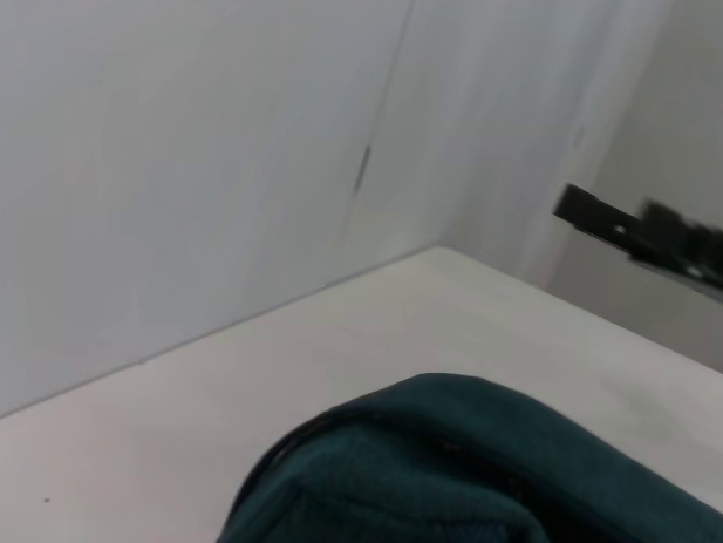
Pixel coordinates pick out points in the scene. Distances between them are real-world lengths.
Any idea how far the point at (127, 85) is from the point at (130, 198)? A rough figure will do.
roughly 7 cm
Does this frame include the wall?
yes
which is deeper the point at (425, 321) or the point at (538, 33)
the point at (538, 33)
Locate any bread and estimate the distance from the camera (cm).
The camera can't see the bread from here.
